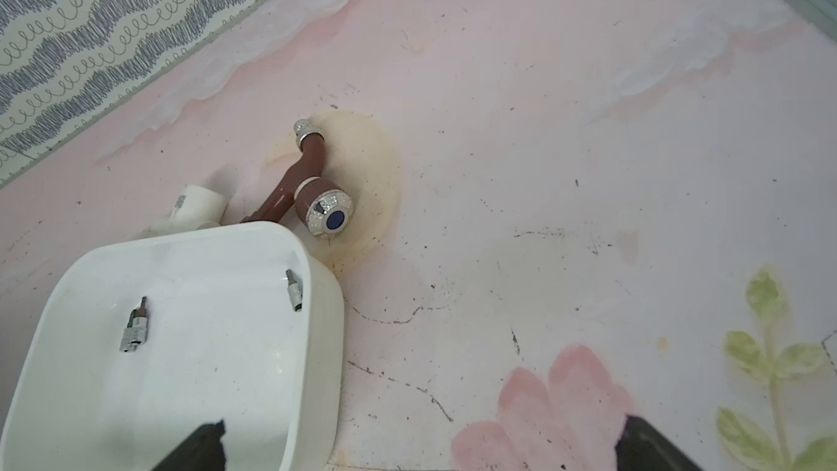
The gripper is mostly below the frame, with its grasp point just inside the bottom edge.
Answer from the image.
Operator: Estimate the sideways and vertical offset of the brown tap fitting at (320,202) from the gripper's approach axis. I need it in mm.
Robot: left 71 mm, then down 44 mm
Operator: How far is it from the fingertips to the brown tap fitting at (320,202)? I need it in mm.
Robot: 221 mm
